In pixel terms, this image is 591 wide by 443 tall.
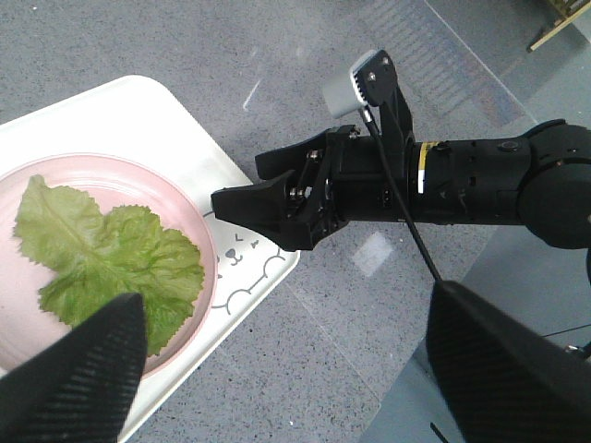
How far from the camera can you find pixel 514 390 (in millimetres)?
77

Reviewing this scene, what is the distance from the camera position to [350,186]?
0.30 meters

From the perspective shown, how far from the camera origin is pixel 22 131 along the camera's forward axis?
1.303 ft

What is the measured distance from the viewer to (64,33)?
1.551 ft

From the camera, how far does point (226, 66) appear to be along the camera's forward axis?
1.824 feet

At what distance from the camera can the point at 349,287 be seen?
474mm

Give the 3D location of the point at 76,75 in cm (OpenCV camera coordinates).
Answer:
(-20.8, -12.7, 45.7)

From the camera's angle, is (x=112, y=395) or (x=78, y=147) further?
(x=78, y=147)

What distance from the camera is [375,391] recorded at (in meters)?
0.44

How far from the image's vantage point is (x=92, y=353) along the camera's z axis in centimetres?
8.2

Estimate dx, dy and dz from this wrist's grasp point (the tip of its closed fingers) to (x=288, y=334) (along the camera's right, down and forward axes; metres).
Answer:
(0.003, 0.091, 0.297)

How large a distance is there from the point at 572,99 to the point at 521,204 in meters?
0.86

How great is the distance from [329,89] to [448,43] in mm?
634

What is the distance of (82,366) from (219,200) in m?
0.27

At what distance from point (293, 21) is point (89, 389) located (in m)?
0.65

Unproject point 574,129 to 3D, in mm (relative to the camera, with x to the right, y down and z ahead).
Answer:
(176, -44, 279)

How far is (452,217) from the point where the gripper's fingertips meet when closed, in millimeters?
190

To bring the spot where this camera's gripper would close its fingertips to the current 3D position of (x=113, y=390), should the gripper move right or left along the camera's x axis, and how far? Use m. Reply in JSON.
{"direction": "left", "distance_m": 0.033}

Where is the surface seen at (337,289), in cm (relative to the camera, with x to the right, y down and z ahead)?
(5.4, 8.9, 46.5)

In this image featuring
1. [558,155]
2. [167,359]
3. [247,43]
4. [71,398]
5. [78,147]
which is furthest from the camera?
[247,43]

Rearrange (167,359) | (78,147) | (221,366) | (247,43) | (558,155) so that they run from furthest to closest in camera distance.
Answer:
(247,43) > (78,147) > (221,366) > (167,359) > (558,155)

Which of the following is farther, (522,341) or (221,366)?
(221,366)

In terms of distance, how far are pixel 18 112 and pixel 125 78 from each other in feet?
0.35

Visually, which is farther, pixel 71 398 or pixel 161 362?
pixel 161 362

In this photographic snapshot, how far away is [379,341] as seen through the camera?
18.20 inches

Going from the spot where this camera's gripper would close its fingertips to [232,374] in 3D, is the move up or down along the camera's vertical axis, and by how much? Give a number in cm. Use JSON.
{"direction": "down", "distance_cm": 11.2}

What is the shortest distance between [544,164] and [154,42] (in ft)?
1.39
